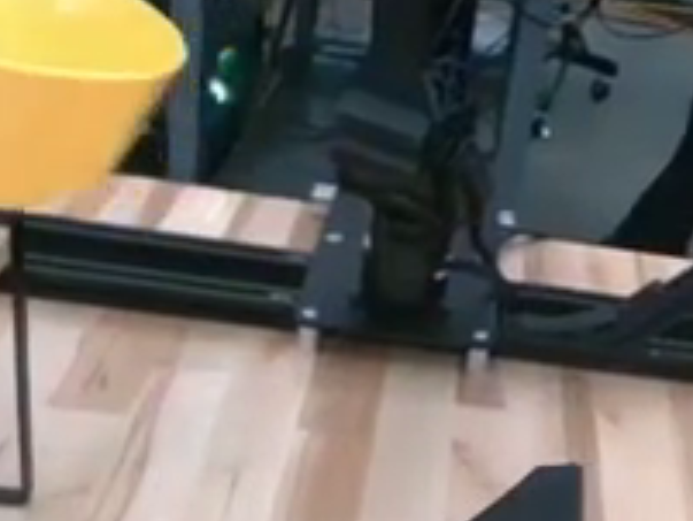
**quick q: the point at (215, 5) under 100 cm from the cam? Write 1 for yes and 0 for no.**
0

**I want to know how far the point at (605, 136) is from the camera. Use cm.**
346.5 cm

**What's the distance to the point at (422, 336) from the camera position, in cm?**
72.0 cm

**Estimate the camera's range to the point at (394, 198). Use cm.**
68.6 cm

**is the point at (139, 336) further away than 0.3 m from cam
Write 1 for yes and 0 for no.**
1

